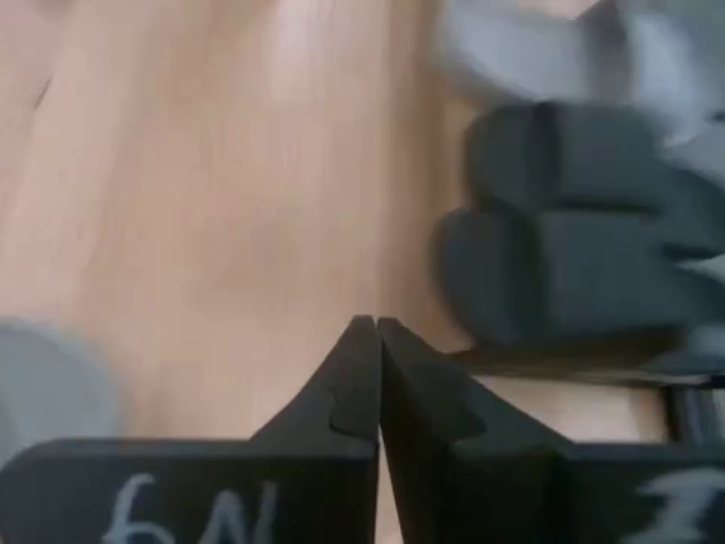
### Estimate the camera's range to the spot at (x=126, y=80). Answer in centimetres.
31.7

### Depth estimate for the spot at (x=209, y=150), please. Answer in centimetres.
32.7

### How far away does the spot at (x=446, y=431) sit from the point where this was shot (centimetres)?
6.4

